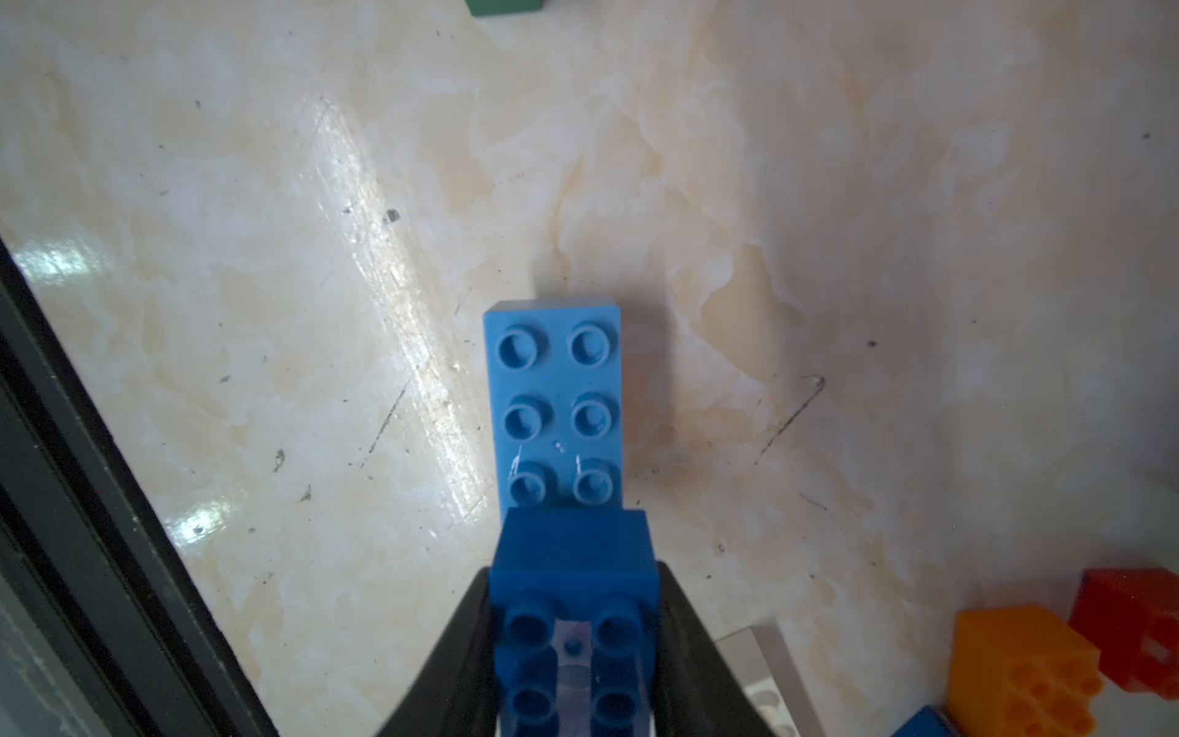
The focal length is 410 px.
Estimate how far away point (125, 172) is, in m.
0.122
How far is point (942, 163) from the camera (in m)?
0.123
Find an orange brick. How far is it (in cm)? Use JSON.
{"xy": [1025, 682], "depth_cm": 14.4}
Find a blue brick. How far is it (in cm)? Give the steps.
Location: (554, 362)
Opposite edges: (491, 410), (620, 401)
Apparent span = sqrt((620 - 491)^2 + (410 - 401)^2) = 129 px
True span ≈ 3.0 cm
Depth = focal length * true span / apparent span = 410 * 3.0 / 129 = 9.5 cm
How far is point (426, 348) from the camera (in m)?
0.134
